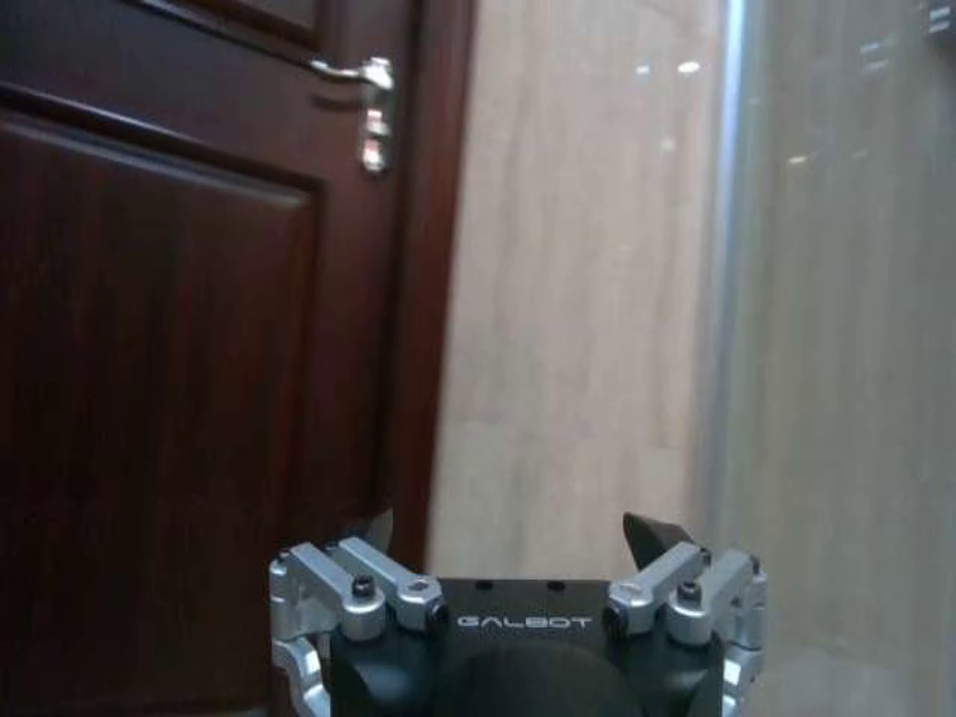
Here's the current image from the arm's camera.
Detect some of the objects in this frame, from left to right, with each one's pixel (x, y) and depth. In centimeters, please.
1. dark wooden door: [197, 250]; 69.2 cm
2. glass panel: [831, 456]; 101.7 cm

